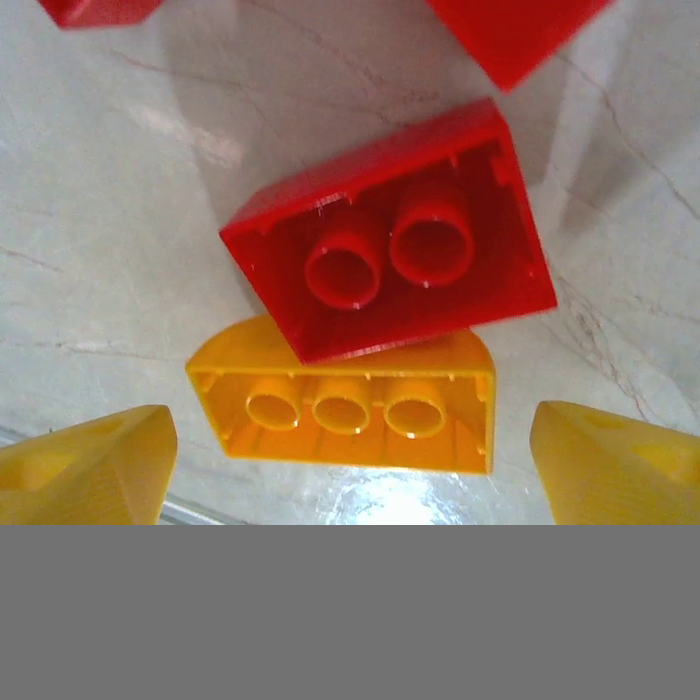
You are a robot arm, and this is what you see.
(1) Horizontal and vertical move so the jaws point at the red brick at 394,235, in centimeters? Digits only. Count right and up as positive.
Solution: (0.6, 4.6)
